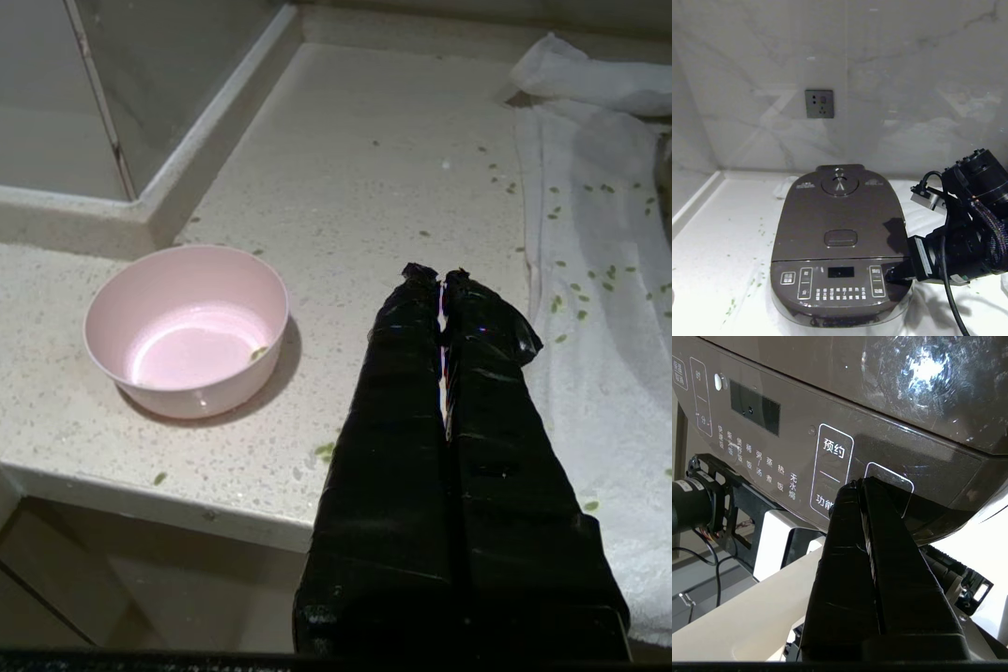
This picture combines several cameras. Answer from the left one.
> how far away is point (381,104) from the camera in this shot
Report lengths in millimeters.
Around 637 millimeters.
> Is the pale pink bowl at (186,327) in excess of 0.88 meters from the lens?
No.
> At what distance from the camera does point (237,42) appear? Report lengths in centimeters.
Around 59.2 centimeters.
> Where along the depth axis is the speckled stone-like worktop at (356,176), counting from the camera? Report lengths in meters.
Around 0.549 meters.
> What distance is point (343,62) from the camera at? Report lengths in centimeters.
Around 70.4 centimeters.
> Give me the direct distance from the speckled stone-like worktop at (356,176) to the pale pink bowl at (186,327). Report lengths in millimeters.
Around 219 millimeters.
